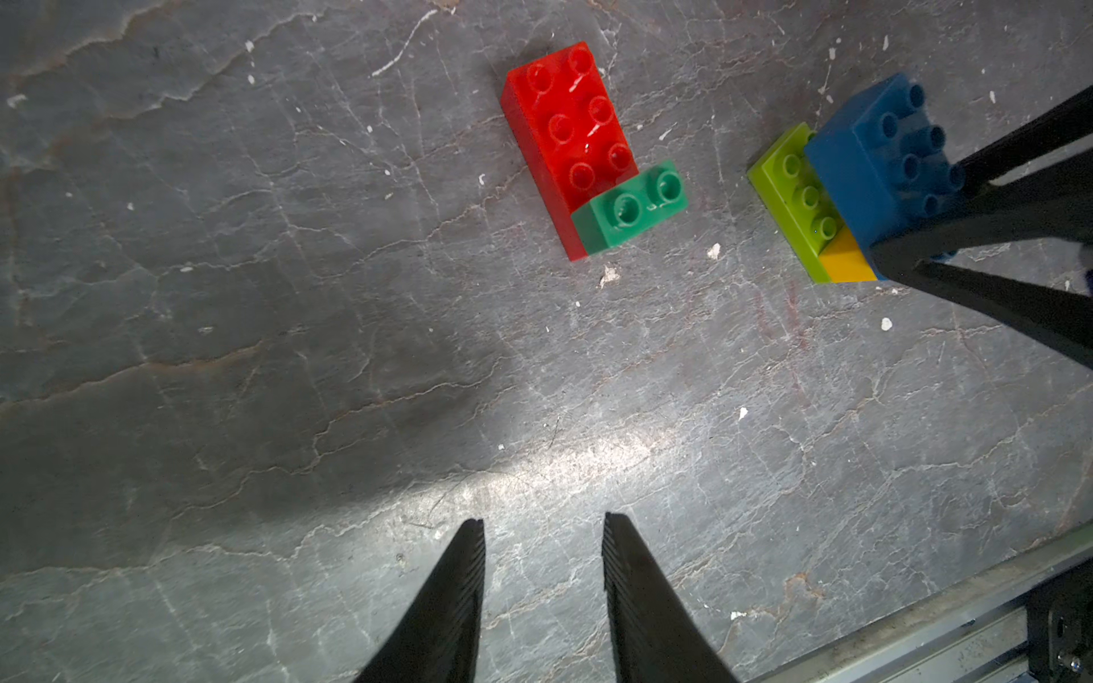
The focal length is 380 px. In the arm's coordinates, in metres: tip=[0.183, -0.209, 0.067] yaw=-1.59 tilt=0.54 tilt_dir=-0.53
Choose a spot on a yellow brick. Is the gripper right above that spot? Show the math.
Yellow brick: pixel (850, 259)
Where the gripper would land: (503, 465)
Gap right in the picture: about 0.147 m
Gap up in the picture: about 0.077 m
Picture right, in the arm's axes = (cos(yaw), sin(yaw)) = (cos(-1.59), sin(-1.59)) = (-0.019, -1.000)
Picture up, in the arm's axes = (-sin(yaw), cos(yaw)) = (1.000, -0.019)
Move = gap right * picture right + gap up * picture up = 0.147 * (-0.019, -1.000) + 0.077 * (1.000, -0.019) = (0.074, -0.148) m
Target = tip + move = (0.183, -0.209) + (0.074, -0.148) = (0.257, -0.357) m
Length of the move = sqrt(0.074^2 + (-0.148)^2) = 0.165 m
Lined up (within 0.02 m)? 0.165 >= 0.02, so no
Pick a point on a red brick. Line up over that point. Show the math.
Red brick: pixel (563, 130)
Where the gripper would land: (503, 465)
Gap right in the picture: about 0.017 m
Gap up in the picture: about 0.113 m
Picture right, in the arm's axes = (cos(yaw), sin(yaw)) = (cos(-1.59), sin(-1.59)) = (-0.019, -1.000)
Picture up, in the arm's axes = (-sin(yaw), cos(yaw)) = (1.000, -0.019)
Move = gap right * picture right + gap up * picture up = 0.017 * (-0.019, -1.000) + 0.113 * (1.000, -0.019) = (0.113, -0.019) m
Target = tip + move = (0.183, -0.209) + (0.113, -0.019) = (0.296, -0.228) m
Length of the move = sqrt(0.113^2 + (-0.019)^2) = 0.115 m
Already lined up (within 0.02 m)? 0.115 >= 0.02, so no
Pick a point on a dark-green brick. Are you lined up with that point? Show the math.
Dark-green brick: pixel (633, 209)
Where the gripper would land: (503, 465)
Gap right in the picture: about 0.032 m
Gap up in the picture: about 0.084 m
Picture right, in the arm's axes = (cos(yaw), sin(yaw)) = (cos(-1.59), sin(-1.59)) = (-0.019, -1.000)
Picture up, in the arm's axes = (-sin(yaw), cos(yaw)) = (1.000, -0.019)
Move = gap right * picture right + gap up * picture up = 0.032 * (-0.019, -1.000) + 0.084 * (1.000, -0.019) = (0.083, -0.034) m
Target = tip + move = (0.183, -0.209) + (0.083, -0.034) = (0.266, -0.243) m
Length of the move = sqrt(0.083^2 + (-0.034)^2) = 0.090 m
Lined up (within 0.02 m)? 0.090 >= 0.02, so no
